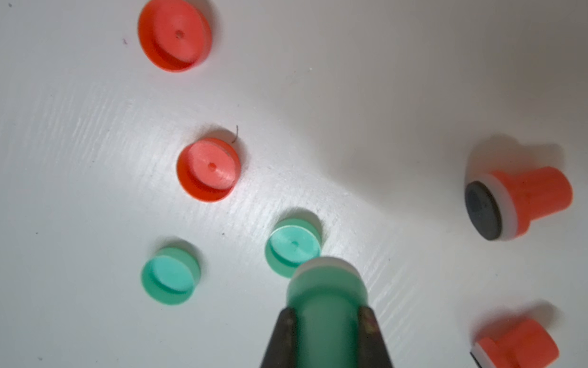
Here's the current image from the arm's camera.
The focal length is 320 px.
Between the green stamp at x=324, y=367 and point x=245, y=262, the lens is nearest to the green stamp at x=324, y=367.
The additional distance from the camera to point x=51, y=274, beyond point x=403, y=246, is 1.1 inches.
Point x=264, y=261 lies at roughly 6.4 inches from the camera.
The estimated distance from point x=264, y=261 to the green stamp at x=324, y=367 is 3.5 inches.
